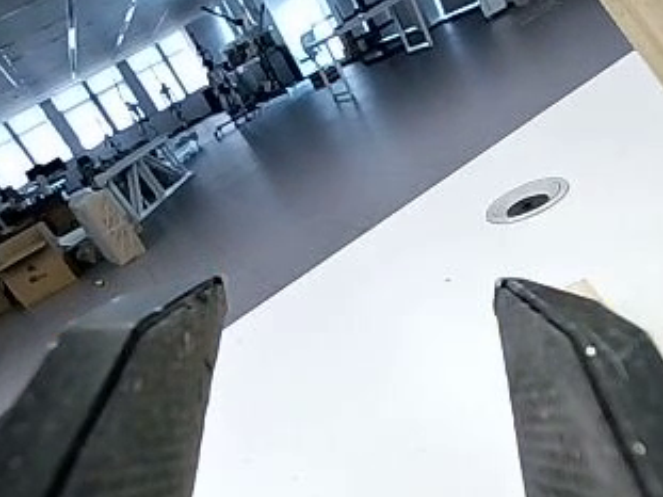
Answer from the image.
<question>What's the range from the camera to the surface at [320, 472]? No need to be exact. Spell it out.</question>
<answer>twenty-nine centimetres</answer>
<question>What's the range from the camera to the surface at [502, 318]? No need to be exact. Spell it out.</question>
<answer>nine centimetres</answer>
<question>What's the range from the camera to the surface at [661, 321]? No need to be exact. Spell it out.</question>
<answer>twenty-six centimetres</answer>
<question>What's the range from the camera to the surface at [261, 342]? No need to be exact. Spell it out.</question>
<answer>forty-five centimetres</answer>
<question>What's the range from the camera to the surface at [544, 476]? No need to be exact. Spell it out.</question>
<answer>seven centimetres</answer>
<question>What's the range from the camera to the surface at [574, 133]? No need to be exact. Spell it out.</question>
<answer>fifty-one centimetres</answer>
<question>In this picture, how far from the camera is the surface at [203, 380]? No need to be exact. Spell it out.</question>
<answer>nine centimetres</answer>
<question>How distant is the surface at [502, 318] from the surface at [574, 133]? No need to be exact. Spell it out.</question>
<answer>forty-six centimetres</answer>
